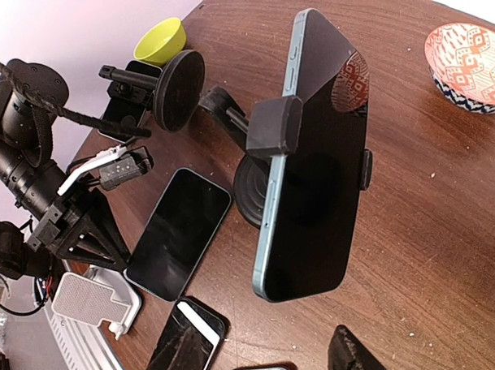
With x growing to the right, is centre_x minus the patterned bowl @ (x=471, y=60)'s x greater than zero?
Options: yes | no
no
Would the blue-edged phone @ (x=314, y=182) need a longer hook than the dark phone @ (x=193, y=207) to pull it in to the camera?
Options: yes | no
no
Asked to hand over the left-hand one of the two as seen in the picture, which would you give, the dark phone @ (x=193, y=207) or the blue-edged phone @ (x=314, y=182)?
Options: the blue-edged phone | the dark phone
the dark phone
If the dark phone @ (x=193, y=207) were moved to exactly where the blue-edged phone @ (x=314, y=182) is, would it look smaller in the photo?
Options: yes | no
no
